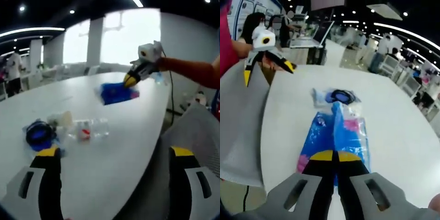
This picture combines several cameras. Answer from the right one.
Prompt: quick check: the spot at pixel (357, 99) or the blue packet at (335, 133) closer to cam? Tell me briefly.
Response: Pretty sure it's the blue packet at (335, 133).

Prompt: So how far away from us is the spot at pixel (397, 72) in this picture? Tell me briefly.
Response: 2.796 m from the camera.

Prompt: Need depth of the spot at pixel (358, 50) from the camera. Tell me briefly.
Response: Around 4.069 m.

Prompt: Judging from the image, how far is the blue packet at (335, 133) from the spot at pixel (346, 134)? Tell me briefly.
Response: Just about 0.017 m.

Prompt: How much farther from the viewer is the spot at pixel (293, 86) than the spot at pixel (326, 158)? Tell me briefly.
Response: Around 0.359 m, I think.

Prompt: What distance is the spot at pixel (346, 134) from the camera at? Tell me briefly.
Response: 0.130 m, roughly.

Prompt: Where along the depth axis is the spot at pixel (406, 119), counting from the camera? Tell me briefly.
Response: I'd say 0.481 m.

